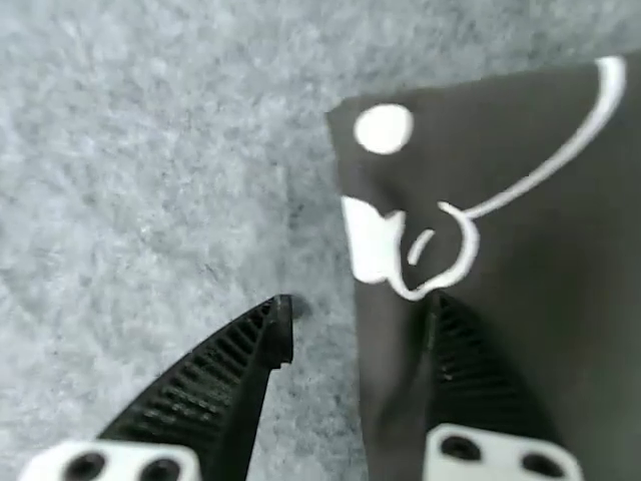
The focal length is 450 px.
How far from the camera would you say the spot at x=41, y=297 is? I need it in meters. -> Around 0.120 m.
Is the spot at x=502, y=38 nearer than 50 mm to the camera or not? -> no
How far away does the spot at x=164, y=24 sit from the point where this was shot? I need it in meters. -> Somewhere near 0.104 m.
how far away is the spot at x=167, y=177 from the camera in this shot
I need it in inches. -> I'd estimate 4.5 in.
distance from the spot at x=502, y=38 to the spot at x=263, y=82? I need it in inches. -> Just about 2.2 in.
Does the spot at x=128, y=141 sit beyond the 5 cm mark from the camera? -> yes
